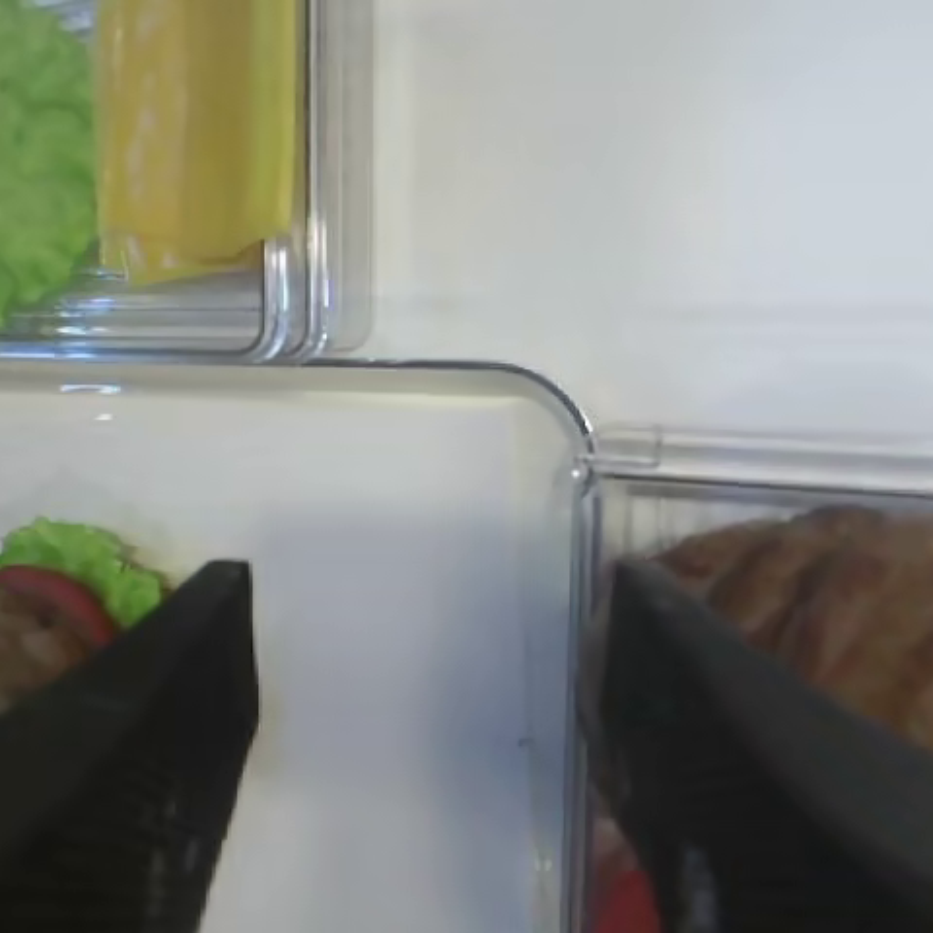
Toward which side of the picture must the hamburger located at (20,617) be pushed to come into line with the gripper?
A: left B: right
B
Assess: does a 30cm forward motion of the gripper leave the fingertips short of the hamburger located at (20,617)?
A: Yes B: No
B
